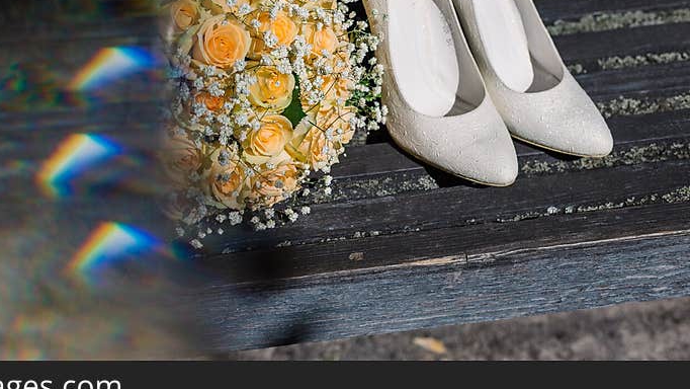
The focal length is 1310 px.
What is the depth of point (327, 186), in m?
1.05
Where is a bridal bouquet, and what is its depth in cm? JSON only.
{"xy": [262, 65], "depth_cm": 98.2}
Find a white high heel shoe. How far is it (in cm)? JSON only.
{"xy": [428, 60], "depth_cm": 115.4}
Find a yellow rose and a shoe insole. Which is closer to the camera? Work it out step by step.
Yellow rose: pixel (224, 179), depth ≈ 99.0 cm
Shoe insole: pixel (420, 43), depth ≈ 115.9 cm
Compare the depths: 99.0 < 115.9
Closer: yellow rose
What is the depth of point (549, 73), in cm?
114.7
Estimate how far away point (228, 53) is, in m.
0.97
